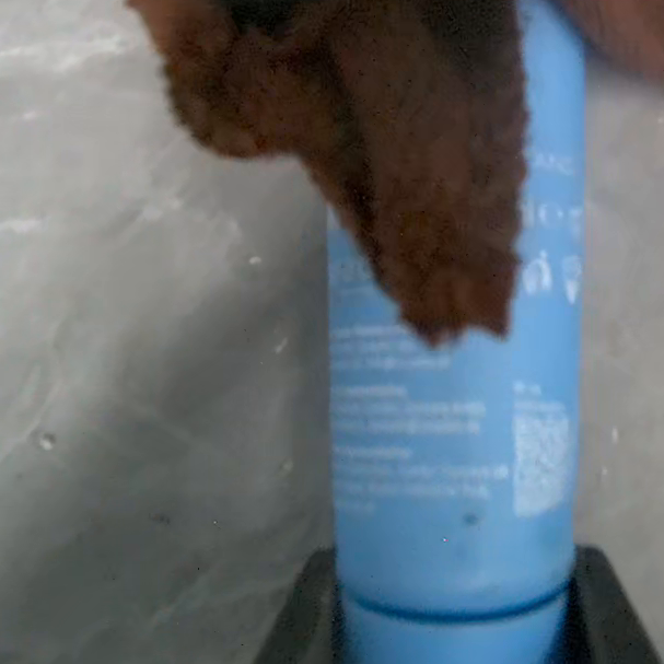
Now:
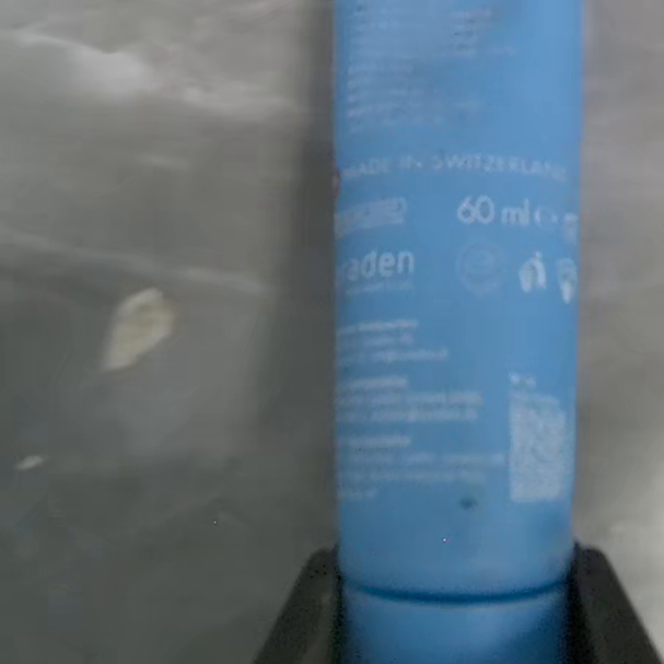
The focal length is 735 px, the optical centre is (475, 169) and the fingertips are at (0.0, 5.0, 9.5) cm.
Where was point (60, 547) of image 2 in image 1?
out of view
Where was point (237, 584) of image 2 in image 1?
[70, 498]
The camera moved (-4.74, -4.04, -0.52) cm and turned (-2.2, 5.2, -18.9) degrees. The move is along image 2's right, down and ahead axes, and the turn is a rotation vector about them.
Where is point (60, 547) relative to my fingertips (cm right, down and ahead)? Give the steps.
In image 1: out of view, so can't triangulate
Depth by eye ≈ 11.5 cm
Right of the camera ≈ -6.5 cm
Down from the camera ≈ 5.5 cm
From the fingertips = (right, down, depth) − fingertips = (-6.5, 5.5, 11.5) − (0.0, 5.0, 9.5) = (-6.5, 0.5, 2.0) cm
Between the fingers? no
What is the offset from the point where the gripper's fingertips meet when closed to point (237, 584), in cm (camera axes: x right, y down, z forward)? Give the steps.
In image 1: (70, 498)
Lens distortion: small
Without the rotation = (70, 498) rotated by (2.2, -5.2, 18.9) degrees = (-101, 318)
Shift in x = -101 − 237 = -338 px
Pixels from centre = -101 − 475 = -576 px
Depth = (focal length × move right − pixels from centre × move ahead) ÷ shift = (735 × (-4.74) − (-576) × (-0.52)) ÷ (-338) = (-3483.9 − 299.52) ÷ (-338) = -3783.42 ÷ (-338) = 11.2 cm
Right of the camera ≈ -3.6 cm
Down from the camera ≈ 5.9 cm
From the fingertips = (right, down, depth) − fingertips = (-3.6, 5.9, 11.2) − (0.0, 5.0, 9.5) = (-3.6, 0.9, 1.7) cm
Between the fingers? maybe
